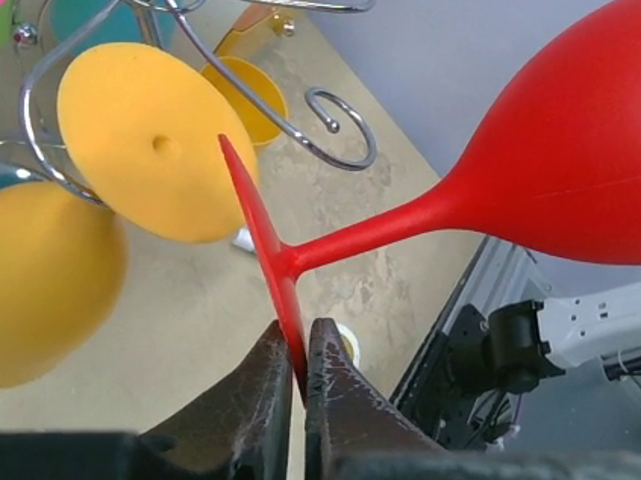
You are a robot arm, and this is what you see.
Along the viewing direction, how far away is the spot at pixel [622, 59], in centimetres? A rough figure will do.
About 14 cm
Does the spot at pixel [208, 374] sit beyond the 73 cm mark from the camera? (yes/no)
No
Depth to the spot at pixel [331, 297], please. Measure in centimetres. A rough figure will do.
About 67 cm
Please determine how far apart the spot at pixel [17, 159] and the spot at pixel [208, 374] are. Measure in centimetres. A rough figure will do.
About 25 cm
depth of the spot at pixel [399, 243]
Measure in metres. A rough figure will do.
About 0.77 m
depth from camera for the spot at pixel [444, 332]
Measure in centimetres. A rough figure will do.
About 74 cm
